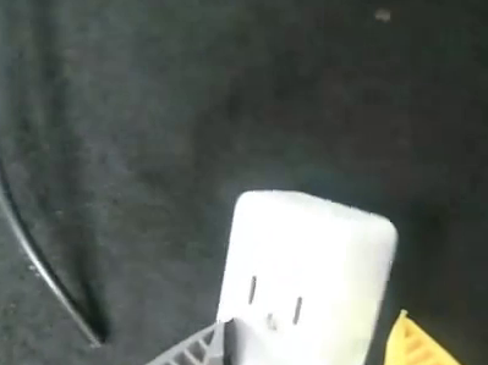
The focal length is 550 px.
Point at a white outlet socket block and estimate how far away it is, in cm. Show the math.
Pixel: (310, 260)
Edges: (219, 308), (368, 346)
Size in pixels = √((368 − 219)² + (346 − 308)²) = 154 px
Actual size ≈ 3.5 cm
Distance from the camera = focal length × actual size / size in pixels = 550 × 3.5 / 154 = 12.5 cm
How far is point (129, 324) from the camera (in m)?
0.14
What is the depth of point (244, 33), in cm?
12.4
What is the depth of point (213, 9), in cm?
12.4
